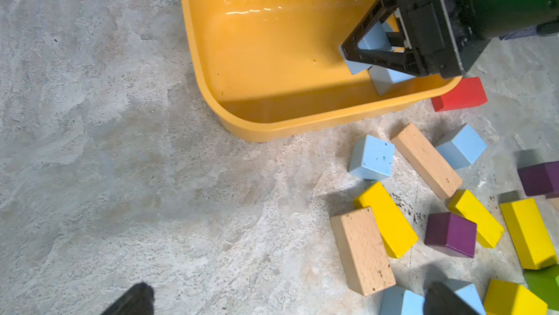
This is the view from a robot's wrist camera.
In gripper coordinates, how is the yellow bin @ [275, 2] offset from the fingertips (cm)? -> 1.4 centimeters to the left, 7.5 centimeters up, 26.3 centimeters forward
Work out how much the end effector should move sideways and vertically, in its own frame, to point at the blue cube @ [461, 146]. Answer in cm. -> 17.0 centimeters to the right, 4.1 centimeters down
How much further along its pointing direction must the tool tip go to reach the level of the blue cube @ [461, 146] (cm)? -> 17.1 centimeters
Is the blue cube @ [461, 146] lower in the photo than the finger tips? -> no
